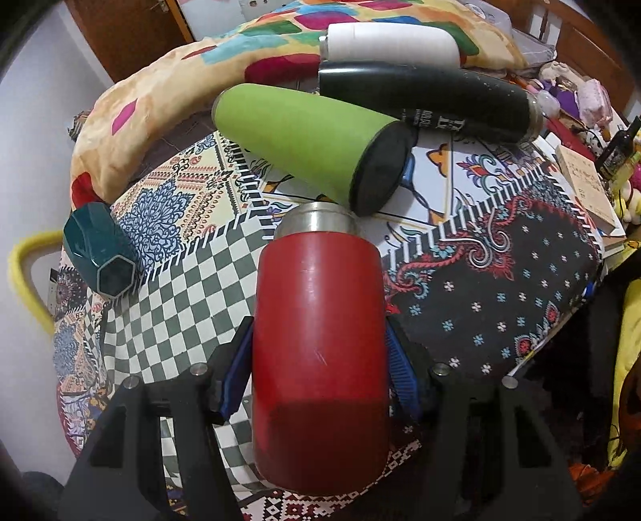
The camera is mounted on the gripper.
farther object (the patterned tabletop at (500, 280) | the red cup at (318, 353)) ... the patterned tabletop
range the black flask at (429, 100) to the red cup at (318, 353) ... 18.8cm
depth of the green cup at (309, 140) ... 12.8cm
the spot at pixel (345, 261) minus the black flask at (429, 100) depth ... -5.3cm
